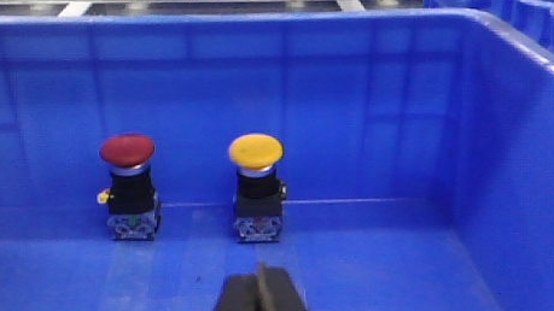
Check whether the width of the yellow button at (x=254, y=150) is under 0.8 in. Reply YES or NO. Answer: NO
Check whether the width of the red button at (x=127, y=150) is under 0.77 in. Reply YES or NO. Answer: NO
What's the distance from my viewpoint to the yellow button at (x=254, y=150), in inches? Answer: 15.8
Find the distance between the red button at (x=127, y=150) and the camera. (Unit: inches) Answer: 16.0
